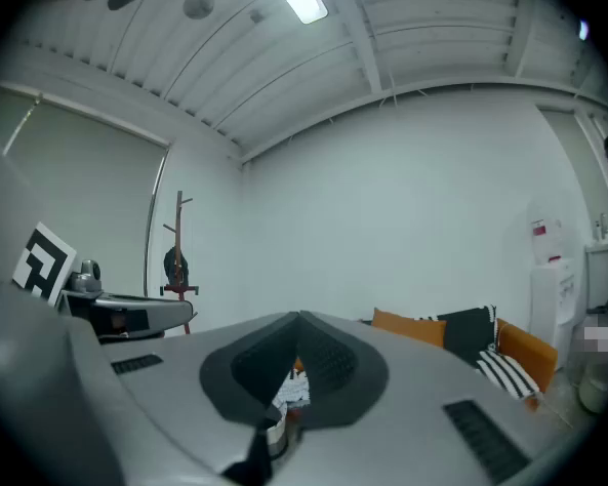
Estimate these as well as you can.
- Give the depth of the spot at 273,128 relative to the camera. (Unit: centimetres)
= 169.4
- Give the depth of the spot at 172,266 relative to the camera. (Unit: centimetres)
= 82.8
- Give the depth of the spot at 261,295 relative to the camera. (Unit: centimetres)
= 164.9
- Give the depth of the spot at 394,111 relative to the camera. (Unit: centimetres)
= 120.8
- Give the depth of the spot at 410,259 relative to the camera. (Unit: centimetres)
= 106.3
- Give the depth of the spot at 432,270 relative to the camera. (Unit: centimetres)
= 97.6
